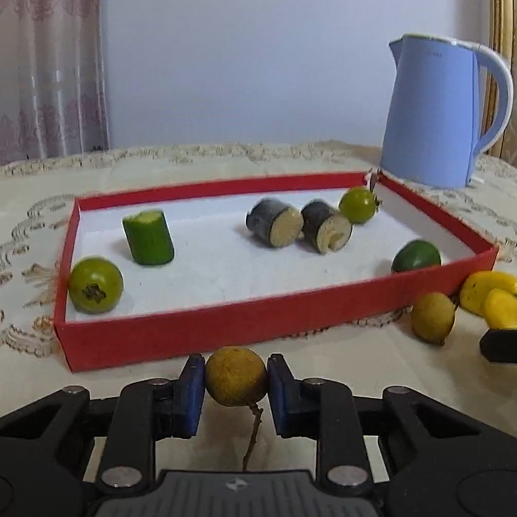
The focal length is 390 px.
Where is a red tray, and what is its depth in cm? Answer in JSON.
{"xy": [114, 338], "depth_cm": 18.3}
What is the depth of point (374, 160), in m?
0.60
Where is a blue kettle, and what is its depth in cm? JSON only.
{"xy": [431, 143], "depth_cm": 48.9}
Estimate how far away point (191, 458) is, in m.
0.15
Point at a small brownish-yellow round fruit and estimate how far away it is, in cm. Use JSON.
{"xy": [234, 371], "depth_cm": 13.1}
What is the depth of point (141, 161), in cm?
53.6
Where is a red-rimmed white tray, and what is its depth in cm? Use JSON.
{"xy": [226, 289], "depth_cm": 26.1}
